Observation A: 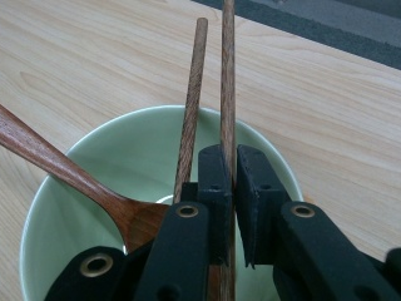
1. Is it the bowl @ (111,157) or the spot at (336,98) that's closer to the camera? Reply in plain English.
Looking at the bowl @ (111,157) and the spot at (336,98), the camera sits closer to the bowl @ (111,157).
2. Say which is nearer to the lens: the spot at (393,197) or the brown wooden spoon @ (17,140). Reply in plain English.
Comparing the spot at (393,197) and the brown wooden spoon @ (17,140), the smaller distance from the camera belongs to the brown wooden spoon @ (17,140).
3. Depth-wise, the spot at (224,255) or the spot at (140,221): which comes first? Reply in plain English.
When the spot at (224,255) and the spot at (140,221) are compared by distance to the camera, the closer is the spot at (224,255).
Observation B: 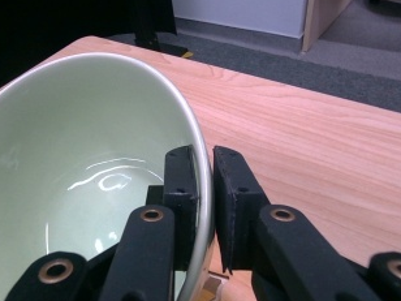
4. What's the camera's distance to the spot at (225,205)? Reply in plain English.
Looking through the camera, the spot at (225,205) is about 3.1 inches away.
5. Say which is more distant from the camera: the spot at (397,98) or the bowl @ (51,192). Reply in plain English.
Of the spot at (397,98) and the bowl @ (51,192), the one farther from the camera is the spot at (397,98).
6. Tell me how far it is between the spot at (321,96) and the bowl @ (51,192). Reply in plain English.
The spot at (321,96) and the bowl @ (51,192) are 10.2 inches apart.
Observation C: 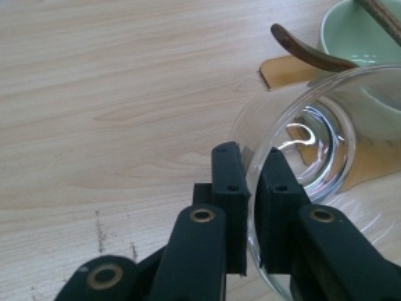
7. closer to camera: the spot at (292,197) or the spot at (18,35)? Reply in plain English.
In the comparison between the spot at (292,197) and the spot at (18,35), the closer to the camera is the spot at (292,197).
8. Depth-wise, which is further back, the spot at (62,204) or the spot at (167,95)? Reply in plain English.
Between the spot at (62,204) and the spot at (167,95), the greater distance from the camera belongs to the spot at (167,95).
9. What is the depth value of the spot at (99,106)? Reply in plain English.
As far as I can tell, the spot at (99,106) is 10.3 inches from the camera.
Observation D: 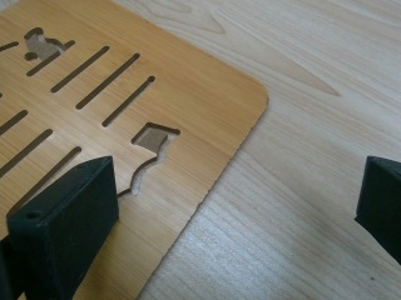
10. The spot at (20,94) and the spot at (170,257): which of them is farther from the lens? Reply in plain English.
In terms of distance to the camera, between the spot at (20,94) and the spot at (170,257) the larger belongs to the spot at (20,94).
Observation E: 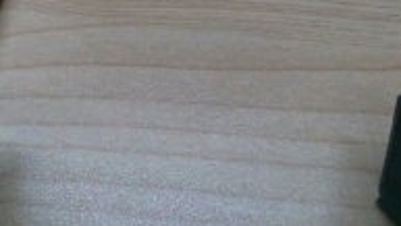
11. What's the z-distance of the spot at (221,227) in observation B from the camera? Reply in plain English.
The distance between the lens and the spot at (221,227) in observation B is 3.2 inches.
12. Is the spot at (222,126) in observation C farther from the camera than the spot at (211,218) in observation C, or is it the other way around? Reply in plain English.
Of the spot at (222,126) in observation C and the spot at (211,218) in observation C, the more distant from the viewpoint is the spot at (222,126) in observation C.
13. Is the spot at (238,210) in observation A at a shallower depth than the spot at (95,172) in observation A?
yes
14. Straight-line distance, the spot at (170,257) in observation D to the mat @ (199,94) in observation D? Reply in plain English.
Measured point to point, the spot at (170,257) in observation D and the mat @ (199,94) in observation D are 2.9 inches apart.
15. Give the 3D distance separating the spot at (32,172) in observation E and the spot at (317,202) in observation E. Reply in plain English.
The straight-line distance between the spot at (32,172) in observation E and the spot at (317,202) in observation E is 2.5 inches.
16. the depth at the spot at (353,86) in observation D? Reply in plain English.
The range from the camera to the spot at (353,86) in observation D is 5.6 inches.
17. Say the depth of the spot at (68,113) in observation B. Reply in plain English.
The z-distance from the camera to the spot at (68,113) in observation B is 6.4 inches.
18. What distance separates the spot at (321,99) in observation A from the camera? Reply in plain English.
As far as I can tell, the spot at (321,99) in observation A is 9.2 inches from the camera.
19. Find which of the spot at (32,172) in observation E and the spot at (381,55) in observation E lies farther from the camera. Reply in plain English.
Of the two, the spot at (32,172) in observation E and the spot at (381,55) in observation E, the farther is the spot at (381,55) in observation E.
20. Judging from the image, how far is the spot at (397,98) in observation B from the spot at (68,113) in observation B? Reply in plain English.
The spot at (397,98) in observation B and the spot at (68,113) in observation B sit about 49.4 inches from each other.
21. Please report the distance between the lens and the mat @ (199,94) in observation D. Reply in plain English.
Along the camera's viewing axis, the mat @ (199,94) in observation D is 5.1 inches out.
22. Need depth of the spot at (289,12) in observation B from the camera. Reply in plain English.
The depth at the spot at (289,12) in observation B is 51.8 inches.
